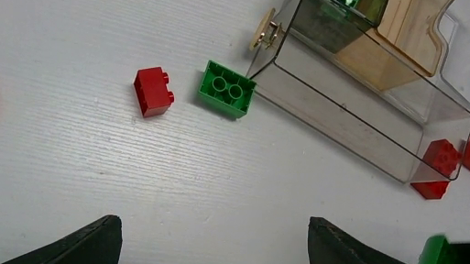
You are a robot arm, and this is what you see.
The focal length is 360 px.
**Along the viewing direction, how far away is the green lego at [227, 91] in centimetres? A rough figure will do. Format: JSON**
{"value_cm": 32}

